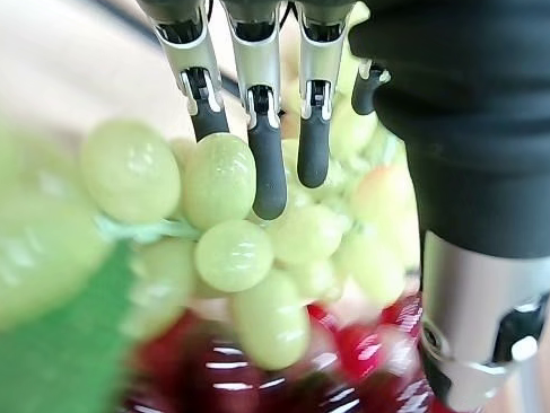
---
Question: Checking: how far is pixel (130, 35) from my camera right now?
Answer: ~19.2 centimeters

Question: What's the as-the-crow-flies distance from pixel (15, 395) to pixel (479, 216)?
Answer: ~11.2 centimeters

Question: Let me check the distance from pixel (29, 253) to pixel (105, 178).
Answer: ~2.6 centimeters

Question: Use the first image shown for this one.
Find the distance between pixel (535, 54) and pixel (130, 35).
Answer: ~19.6 centimeters

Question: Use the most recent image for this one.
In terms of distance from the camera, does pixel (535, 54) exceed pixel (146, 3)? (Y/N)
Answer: N

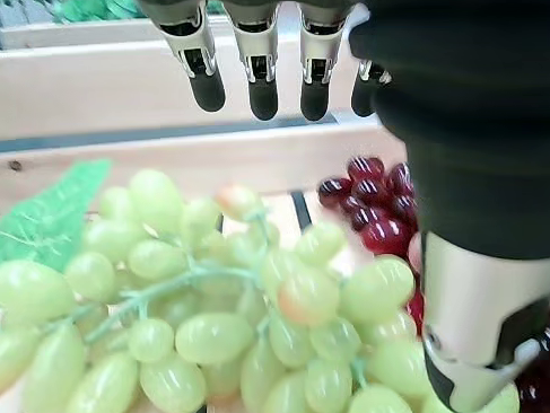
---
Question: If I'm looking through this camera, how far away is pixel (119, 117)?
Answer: ~30.8 centimeters

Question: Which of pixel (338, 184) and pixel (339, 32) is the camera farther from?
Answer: pixel (338, 184)

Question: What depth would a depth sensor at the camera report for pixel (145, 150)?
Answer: ~31.9 centimeters

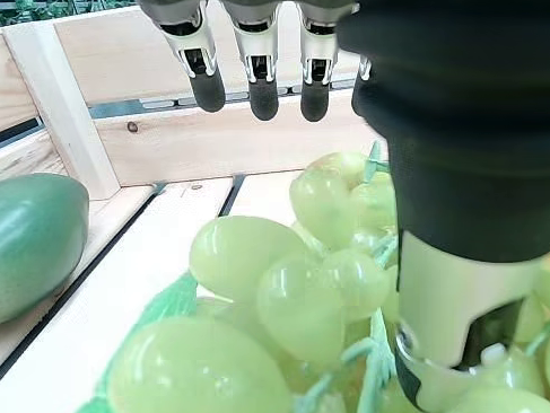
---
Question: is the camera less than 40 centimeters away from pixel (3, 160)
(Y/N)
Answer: Y

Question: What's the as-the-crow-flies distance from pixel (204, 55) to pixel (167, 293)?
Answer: ~9.5 centimeters

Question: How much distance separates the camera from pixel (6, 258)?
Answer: ~19.2 centimeters

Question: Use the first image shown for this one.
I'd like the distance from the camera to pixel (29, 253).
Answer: ~9.8 centimeters

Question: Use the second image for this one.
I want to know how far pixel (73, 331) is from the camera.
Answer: ~17.3 centimeters

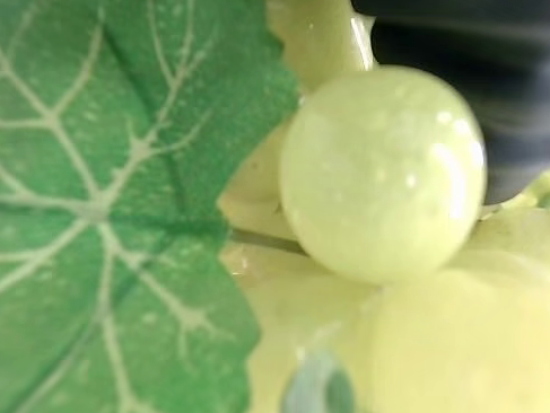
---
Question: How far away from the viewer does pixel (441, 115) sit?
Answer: ~6.1 centimeters

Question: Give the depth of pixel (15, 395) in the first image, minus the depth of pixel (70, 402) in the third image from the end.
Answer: -6.9 centimeters

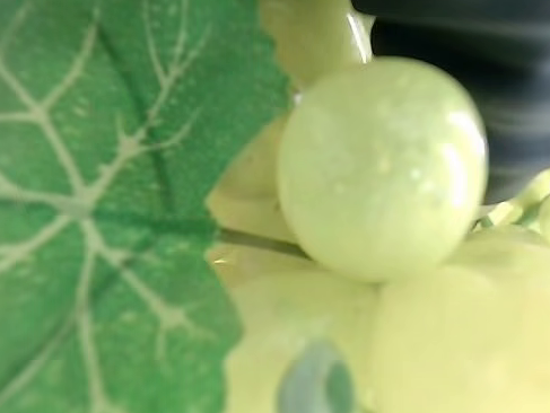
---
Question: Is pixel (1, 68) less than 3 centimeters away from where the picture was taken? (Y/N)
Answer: N

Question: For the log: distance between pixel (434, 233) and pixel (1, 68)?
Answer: ~6.8 centimeters

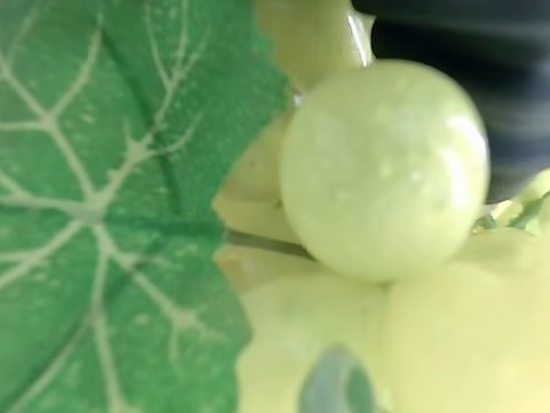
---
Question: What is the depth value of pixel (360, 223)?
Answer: ~6.0 centimeters

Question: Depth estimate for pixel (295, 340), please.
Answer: ~5.6 centimeters

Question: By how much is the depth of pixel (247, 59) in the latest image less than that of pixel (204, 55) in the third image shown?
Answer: 7.6 centimeters

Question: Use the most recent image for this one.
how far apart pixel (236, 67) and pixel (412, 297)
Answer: ~5.5 centimeters

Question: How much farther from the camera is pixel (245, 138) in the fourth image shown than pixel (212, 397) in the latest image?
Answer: 2.2 centimeters

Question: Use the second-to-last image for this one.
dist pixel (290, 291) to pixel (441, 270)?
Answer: ~3.1 centimeters

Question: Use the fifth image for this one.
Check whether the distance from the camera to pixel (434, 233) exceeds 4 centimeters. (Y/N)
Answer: Y

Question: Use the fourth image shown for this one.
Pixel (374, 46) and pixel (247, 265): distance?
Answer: ~5.7 centimeters

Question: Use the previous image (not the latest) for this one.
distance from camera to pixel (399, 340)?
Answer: ~6.0 centimeters

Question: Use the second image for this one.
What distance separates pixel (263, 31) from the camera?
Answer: ~14.8 centimeters

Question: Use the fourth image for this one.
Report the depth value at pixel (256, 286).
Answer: ~7.1 centimeters

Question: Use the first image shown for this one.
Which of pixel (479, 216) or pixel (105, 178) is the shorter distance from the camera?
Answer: pixel (479, 216)

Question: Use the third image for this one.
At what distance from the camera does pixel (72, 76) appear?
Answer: ~31.5 centimeters

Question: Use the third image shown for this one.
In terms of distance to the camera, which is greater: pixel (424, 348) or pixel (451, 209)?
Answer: pixel (424, 348)

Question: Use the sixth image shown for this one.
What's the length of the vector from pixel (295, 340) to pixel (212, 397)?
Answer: ~1.7 centimeters

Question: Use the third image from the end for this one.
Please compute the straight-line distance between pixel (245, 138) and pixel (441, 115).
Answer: ~3.5 centimeters

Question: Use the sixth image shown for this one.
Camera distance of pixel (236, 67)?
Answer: ~6.8 centimeters

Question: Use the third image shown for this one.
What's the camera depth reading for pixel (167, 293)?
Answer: ~14.3 centimeters

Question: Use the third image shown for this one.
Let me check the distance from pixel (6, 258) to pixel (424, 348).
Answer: ~20.3 centimeters

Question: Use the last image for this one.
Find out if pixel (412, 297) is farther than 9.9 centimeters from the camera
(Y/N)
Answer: N

